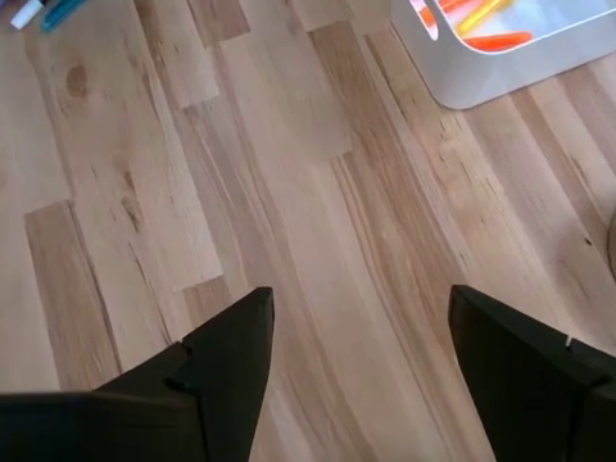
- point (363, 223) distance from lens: 312 mm
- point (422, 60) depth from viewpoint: 323 mm
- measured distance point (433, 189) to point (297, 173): 106 mm
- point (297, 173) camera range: 325 mm
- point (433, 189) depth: 316 mm
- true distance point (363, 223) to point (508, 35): 204 mm
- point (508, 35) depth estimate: 338 mm
